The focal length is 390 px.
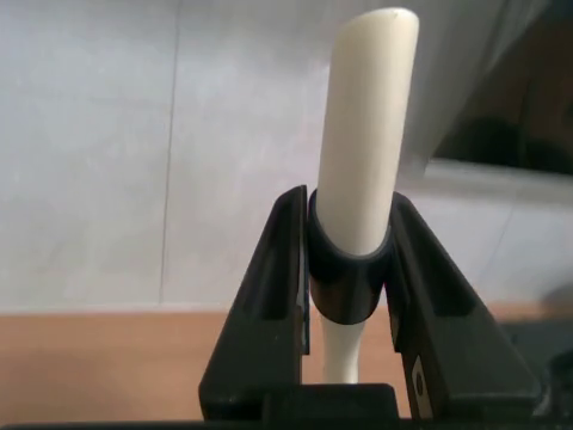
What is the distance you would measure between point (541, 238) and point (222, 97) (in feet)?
2.896

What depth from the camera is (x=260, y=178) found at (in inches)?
28.95

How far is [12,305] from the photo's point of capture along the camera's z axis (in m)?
0.735

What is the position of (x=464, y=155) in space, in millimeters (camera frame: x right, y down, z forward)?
(299, -99, 637)

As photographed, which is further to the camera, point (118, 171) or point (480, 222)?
point (480, 222)

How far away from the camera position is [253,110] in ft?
2.211

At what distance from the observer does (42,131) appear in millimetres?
618

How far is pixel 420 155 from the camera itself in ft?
2.573

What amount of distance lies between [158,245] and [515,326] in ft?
2.915

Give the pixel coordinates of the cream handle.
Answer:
(364,131)

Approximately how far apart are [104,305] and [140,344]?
14.2 cm

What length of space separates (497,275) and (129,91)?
983 mm

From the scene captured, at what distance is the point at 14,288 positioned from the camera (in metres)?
0.726

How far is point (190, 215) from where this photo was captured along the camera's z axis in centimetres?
73.7

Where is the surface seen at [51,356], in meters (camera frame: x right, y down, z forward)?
(-0.359, 0.218, 0.624)

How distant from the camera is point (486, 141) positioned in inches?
24.45
